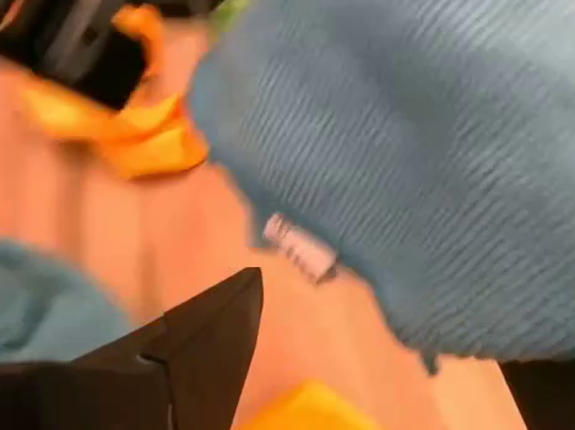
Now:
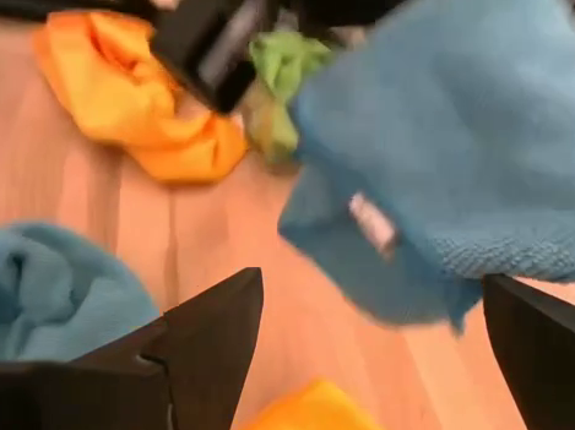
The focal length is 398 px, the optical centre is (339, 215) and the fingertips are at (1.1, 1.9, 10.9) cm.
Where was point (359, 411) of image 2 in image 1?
[356, 412]
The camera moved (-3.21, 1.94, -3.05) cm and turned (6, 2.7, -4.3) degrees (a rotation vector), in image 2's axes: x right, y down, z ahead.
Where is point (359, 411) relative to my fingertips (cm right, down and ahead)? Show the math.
Same point in image 1: (356, 412)
Lens distortion: small
With the camera's turn undone = (356, 412) rotated by (-6, -2.7, 4.3) degrees = (320, 467)
Disparity in y = 467 - 411 = 56 px
Pixels from centre = 467 - 215 = 252 px
Depth = (focal length × move down - pixels from centre × move ahead) / disparity = (398 × 1.94 - 252 × (-3.05)) / 56 = (772.12 - (-768.6)) / 56 = 1540.72 / 56 = 27.5 cm
Right of the camera = (x - centre x) × depth / focal length = (359 - 339) × 27.5 / 398 = 1.4 cm
Down from the camera = (y - centre y) × depth / focal length = (411 - 215) × 27.5 / 398 = 13.5 cm
From the fingertips = (right, down, depth) - fingertips = (1.4, 13.5, 27.5) - (1.1, 1.9, 10.9) = (0.3, 11.6, 16.6) cm
Is that point where the fingertips would close? no
